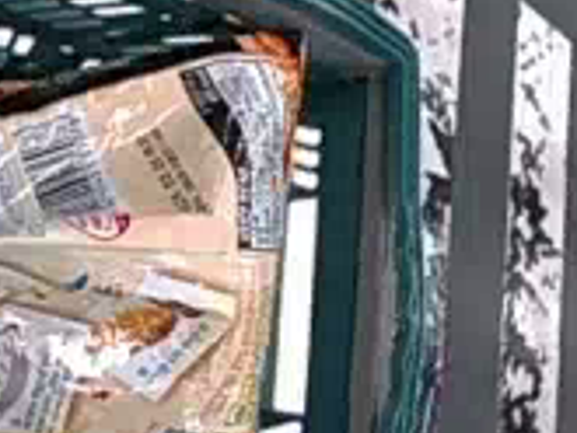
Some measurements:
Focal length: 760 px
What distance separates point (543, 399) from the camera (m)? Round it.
2.5 meters.
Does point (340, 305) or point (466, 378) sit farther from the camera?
Point (466, 378).
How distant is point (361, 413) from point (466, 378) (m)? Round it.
2.0 meters.
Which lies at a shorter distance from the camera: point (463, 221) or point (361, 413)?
Point (361, 413).
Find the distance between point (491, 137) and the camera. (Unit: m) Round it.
2.3 meters.
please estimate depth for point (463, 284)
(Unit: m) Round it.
2.1 meters.
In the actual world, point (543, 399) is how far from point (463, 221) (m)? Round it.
0.7 meters.
